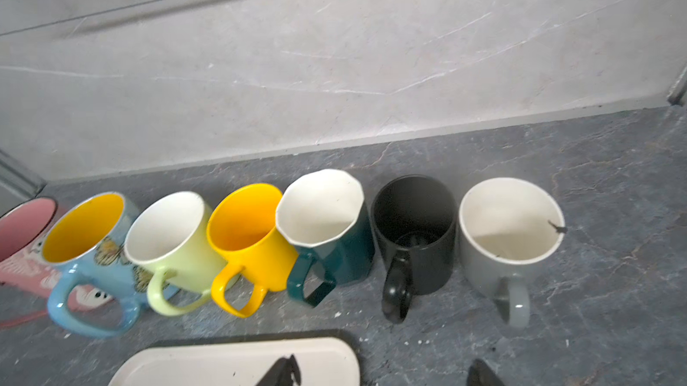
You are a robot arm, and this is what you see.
Operator: Swiping the black mug toward the gripper: right or left, from the camera's view?
Robot: left
Operator: Which side of the gripper, left or right, faces away from the black mug in the camera image?
Robot: left
Operator: If the items were listed from top to bottom as they appear in the image, would the black mug come before the handle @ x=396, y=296?
Robot: yes
